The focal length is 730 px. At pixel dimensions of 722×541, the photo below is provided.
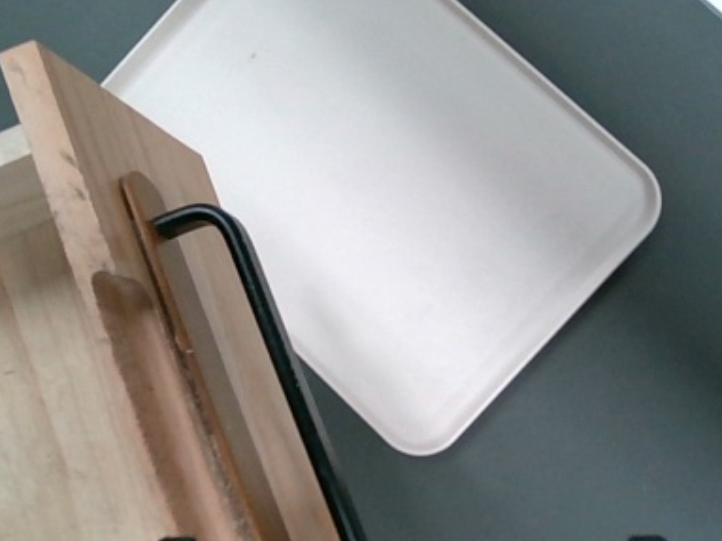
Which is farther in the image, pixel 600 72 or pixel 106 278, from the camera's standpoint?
pixel 600 72

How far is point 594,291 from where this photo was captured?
50.4 cm

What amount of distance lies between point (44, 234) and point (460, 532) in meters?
0.336

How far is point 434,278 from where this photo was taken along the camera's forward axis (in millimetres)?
533

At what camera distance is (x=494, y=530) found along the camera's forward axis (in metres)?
0.507

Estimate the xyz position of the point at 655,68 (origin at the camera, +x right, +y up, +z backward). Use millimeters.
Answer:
(215, 148, -513)

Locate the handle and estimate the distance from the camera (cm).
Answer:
[295,389], 26.8 cm

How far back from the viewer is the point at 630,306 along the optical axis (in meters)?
0.502

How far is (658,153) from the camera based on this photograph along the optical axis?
50.7cm

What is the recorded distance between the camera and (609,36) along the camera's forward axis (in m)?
0.523

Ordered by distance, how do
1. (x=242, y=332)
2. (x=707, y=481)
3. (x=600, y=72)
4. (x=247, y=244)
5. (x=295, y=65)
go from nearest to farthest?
1. (x=247, y=244)
2. (x=242, y=332)
3. (x=707, y=481)
4. (x=600, y=72)
5. (x=295, y=65)

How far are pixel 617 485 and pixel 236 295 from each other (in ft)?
1.029

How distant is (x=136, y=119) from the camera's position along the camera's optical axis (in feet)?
1.095

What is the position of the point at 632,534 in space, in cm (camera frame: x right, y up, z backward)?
(19.2, -18.7, -48.7)

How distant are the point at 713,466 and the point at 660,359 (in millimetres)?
84

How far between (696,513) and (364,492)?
9.35 inches

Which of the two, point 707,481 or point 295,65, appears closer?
point 707,481

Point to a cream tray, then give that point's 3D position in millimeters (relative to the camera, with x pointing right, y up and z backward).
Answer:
[389,168], at (22, 76, -548)

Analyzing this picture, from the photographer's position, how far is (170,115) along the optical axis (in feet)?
1.930
